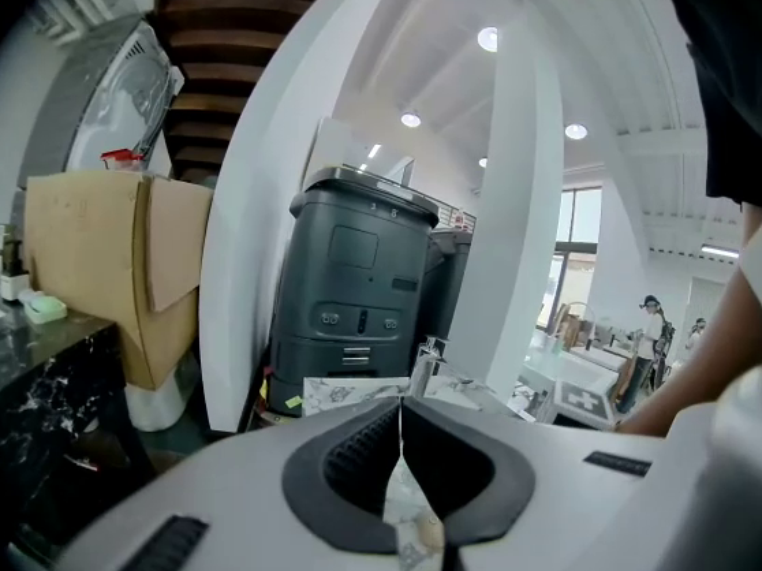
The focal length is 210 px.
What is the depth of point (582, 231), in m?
4.216
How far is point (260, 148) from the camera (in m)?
0.421
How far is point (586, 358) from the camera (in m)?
1.187
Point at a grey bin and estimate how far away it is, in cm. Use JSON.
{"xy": [350, 279], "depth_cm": 67.6}
